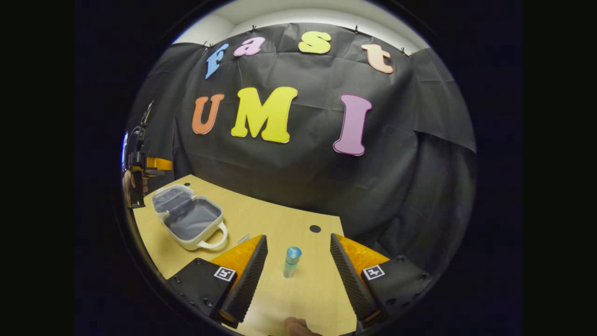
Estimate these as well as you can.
- distance from camera to point column 264, row 154: 27.4 inches
- point column 230, row 266 depth: 3.0 inches
- distance from point column 264, row 154 to point column 184, row 163: 29.9 inches
- point column 181, row 167 distance from viewpoint: 35.7 inches
- depth gap point column 184, row 163 vs point column 255, row 122: 8.8 inches
- point column 356, row 102 camera range: 23.0 inches
